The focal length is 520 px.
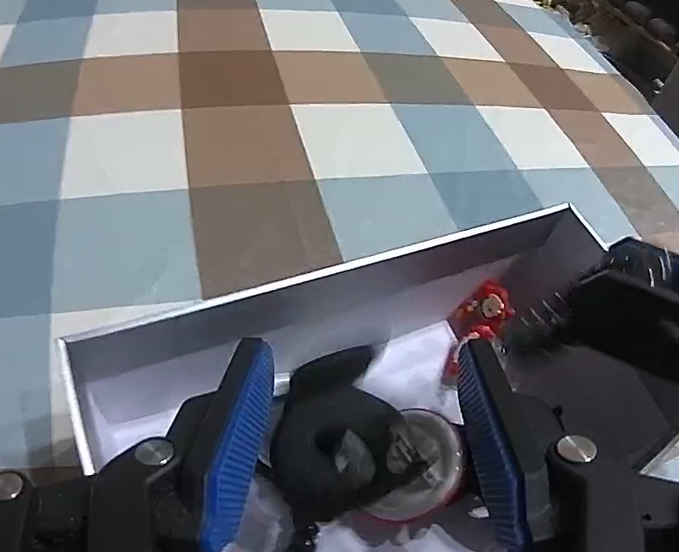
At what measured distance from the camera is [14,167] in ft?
0.728

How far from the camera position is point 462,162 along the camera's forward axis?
0.944ft

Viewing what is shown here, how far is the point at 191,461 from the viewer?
0.259 feet

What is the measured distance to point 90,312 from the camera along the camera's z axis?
7.46 inches

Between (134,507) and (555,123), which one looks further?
(555,123)

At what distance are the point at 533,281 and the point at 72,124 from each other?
0.799ft

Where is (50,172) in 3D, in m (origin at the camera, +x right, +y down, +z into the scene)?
(-0.143, -0.048, 0.225)

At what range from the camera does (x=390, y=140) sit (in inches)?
11.29

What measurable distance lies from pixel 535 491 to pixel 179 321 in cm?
9.6

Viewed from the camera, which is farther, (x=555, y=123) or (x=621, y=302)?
(x=555, y=123)

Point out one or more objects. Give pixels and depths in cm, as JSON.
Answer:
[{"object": "black scrunchie", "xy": [335, 439], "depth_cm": 15.7}, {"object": "checked tabletop", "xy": [212, 122], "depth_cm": 26.8}, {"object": "round tin", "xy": [431, 479], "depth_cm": 15.1}, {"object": "grey box", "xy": [314, 291], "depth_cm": 14.8}]

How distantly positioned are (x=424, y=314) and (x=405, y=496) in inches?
2.89

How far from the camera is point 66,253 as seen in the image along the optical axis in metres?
0.202

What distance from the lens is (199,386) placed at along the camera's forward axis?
6.50 inches

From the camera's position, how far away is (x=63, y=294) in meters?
0.191

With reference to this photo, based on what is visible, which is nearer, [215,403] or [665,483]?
[665,483]

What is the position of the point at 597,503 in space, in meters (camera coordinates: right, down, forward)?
(0.037, 0.034, 0.064)

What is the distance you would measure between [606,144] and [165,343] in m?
0.336
